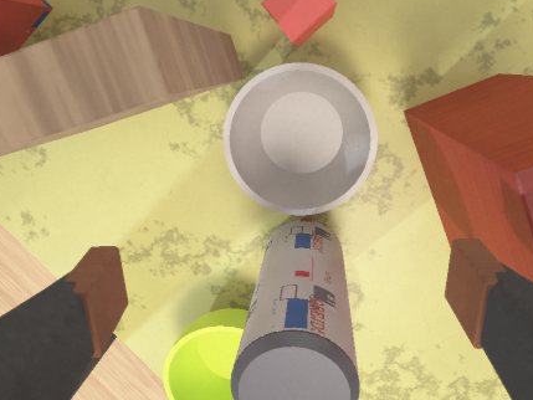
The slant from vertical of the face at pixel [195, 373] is 26°.
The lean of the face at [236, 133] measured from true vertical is 17°.
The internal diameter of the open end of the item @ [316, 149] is 81 mm.
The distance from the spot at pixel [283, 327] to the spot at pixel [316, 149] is 134 mm.
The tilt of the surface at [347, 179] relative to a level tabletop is 71°.
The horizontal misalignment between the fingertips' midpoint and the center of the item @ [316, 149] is 16 mm.
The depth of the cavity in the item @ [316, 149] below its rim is 32 mm.
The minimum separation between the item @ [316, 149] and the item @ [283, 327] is 13 mm.
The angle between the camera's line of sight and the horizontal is 71°.
